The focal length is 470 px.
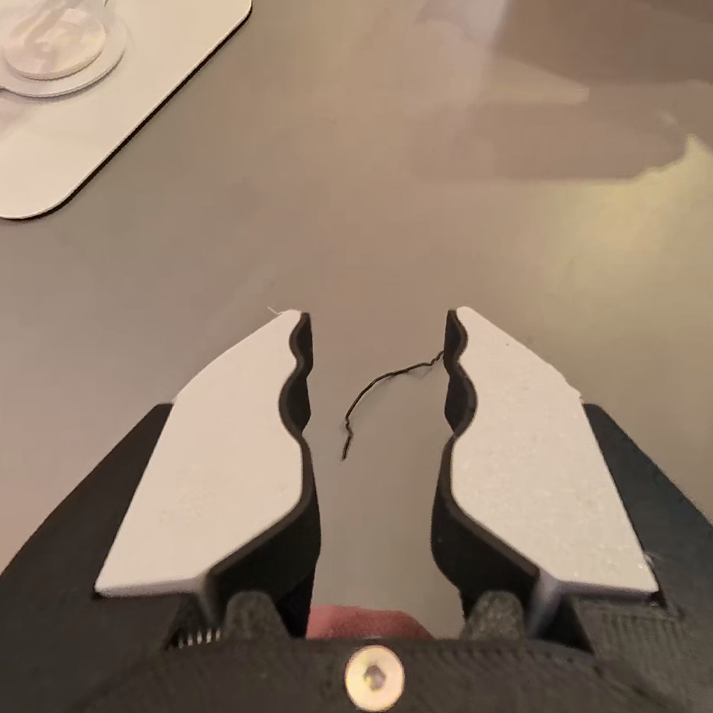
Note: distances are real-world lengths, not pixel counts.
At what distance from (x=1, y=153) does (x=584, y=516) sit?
352 mm

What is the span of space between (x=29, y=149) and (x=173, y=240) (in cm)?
11.2

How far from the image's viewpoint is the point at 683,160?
0.258 metres

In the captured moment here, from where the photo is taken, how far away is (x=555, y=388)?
3.69 inches

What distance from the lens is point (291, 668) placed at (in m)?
0.051

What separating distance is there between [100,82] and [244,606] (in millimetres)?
347

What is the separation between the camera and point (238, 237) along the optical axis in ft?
0.844

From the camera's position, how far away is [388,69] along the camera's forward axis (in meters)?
0.297

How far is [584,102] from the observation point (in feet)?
0.910

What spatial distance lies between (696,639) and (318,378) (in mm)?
182

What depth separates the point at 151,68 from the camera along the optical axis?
0.304 meters

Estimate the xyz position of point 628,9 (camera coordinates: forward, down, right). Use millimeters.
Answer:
(305, -234, 184)

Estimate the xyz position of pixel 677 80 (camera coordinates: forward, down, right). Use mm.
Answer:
(279, -171, 200)

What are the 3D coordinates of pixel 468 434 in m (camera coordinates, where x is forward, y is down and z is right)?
(0.083, 0.014, 0.021)

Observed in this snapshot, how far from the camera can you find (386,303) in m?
0.237

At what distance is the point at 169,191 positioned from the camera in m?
0.271
